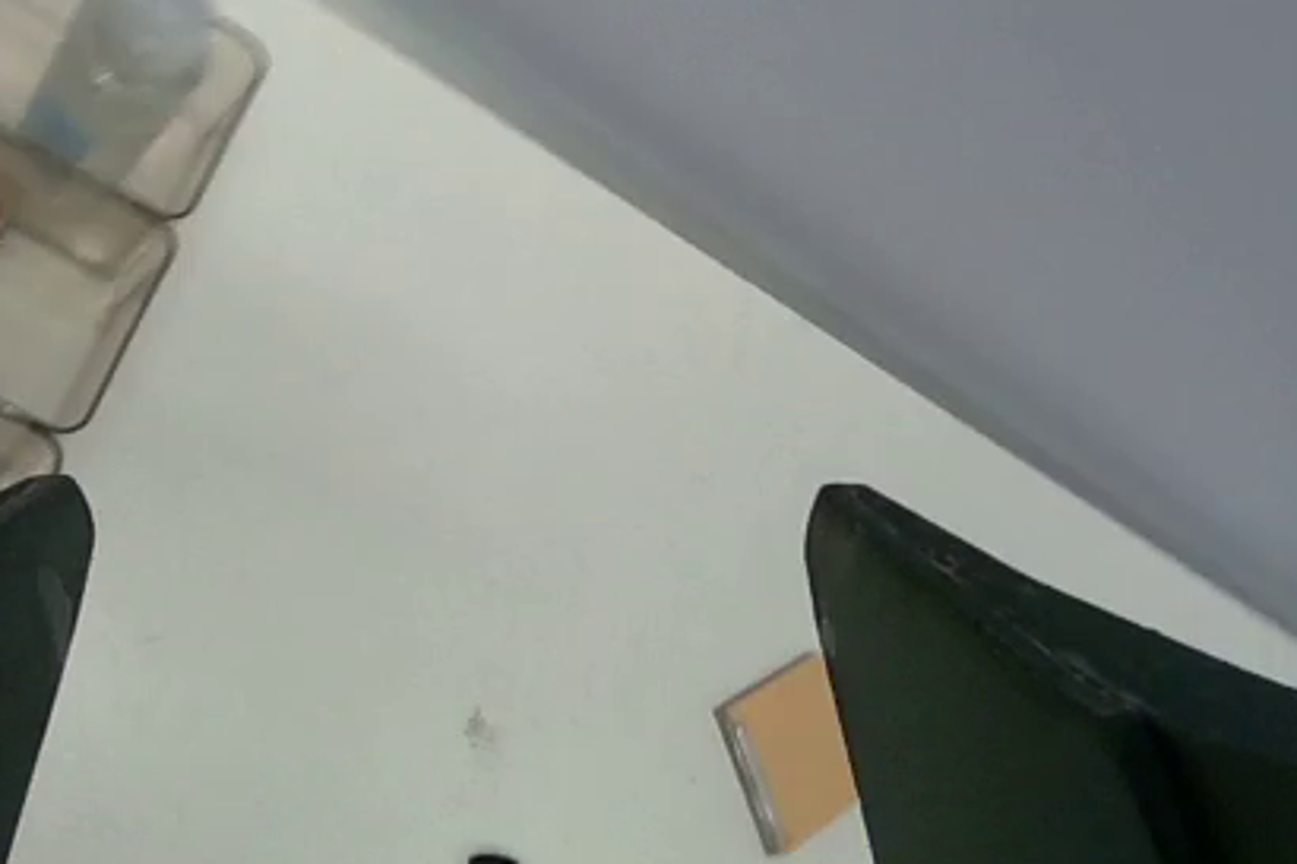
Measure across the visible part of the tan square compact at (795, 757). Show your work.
Physical size ≈ 7.1 cm
Edge pixels: (765, 677), (822, 828)
Apparent size = √((822 - 765)² + (828 - 677)²) = 161 px
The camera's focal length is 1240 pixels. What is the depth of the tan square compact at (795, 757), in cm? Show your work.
Depth = focal length · physical size / apparent size = 1240 · 7.1 / 161 = 54.7 cm
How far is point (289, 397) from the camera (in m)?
0.469
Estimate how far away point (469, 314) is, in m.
0.524
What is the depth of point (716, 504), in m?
0.572
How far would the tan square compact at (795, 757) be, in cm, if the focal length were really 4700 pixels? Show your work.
Depth = focal length · physical size / apparent size = 4700 · 7.1 / 161 = 207.3 cm
